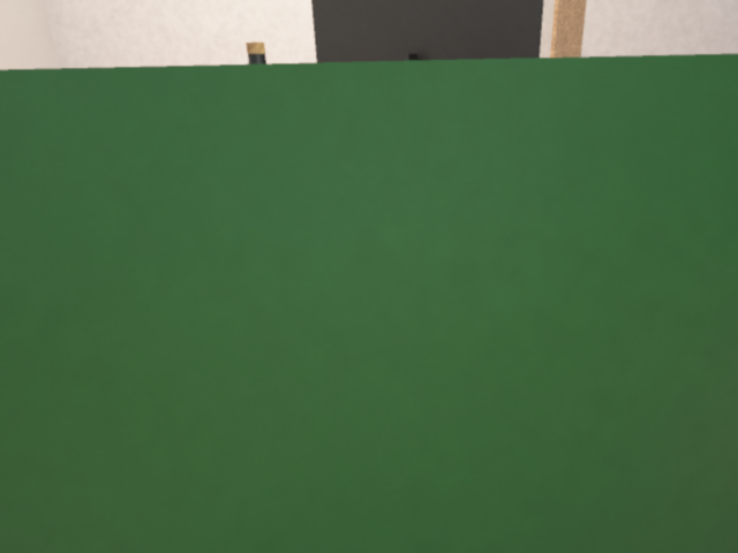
> Compared with pixel column 735, row 115, is pixel column 325, row 57 closer to the camera? Return a boolean.
false
> how far is pixel column 735, row 115 from pixel column 190, row 194 in real life
approximately 49.4 cm
> Okay, pixel column 190, row 194 versus pixel column 319, row 55: which one's closer to the camera?
pixel column 190, row 194
> How far away from the viewer does pixel column 317, row 43 sit?
approximately 114.8 cm
> Is pixel column 373, row 42 nearer to the camera than pixel column 338, row 515, or the other way round?
pixel column 338, row 515
